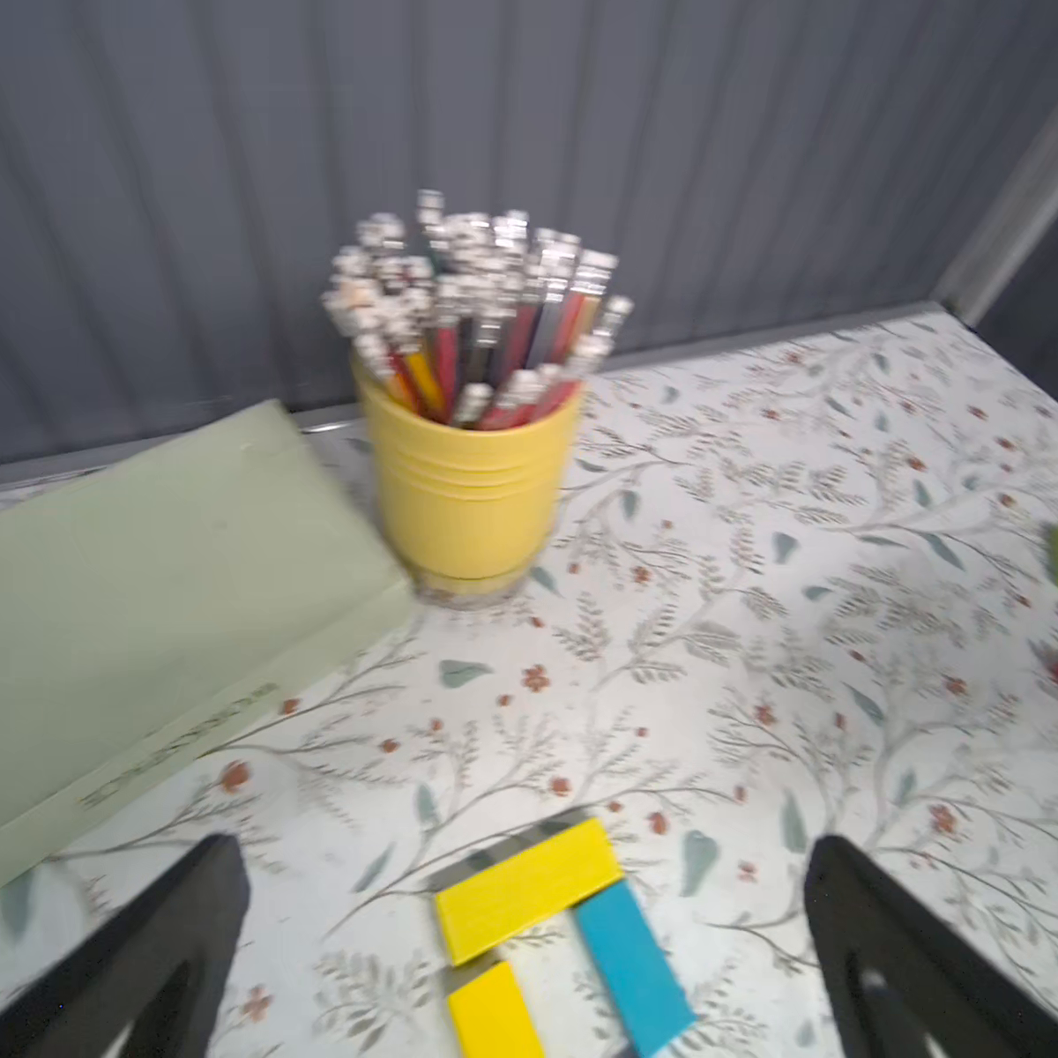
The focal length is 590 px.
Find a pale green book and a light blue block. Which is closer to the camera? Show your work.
Pale green book: at (14, 670), depth ≈ 29.4 cm
Light blue block: at (655, 1011), depth ≈ 26.3 cm
Compare the depths: 26.3 < 29.4
Answer: light blue block
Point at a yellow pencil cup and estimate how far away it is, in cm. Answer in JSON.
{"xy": [466, 487], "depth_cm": 28.6}
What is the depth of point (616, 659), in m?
0.38
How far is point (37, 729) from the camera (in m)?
0.28
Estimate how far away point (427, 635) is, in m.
0.37
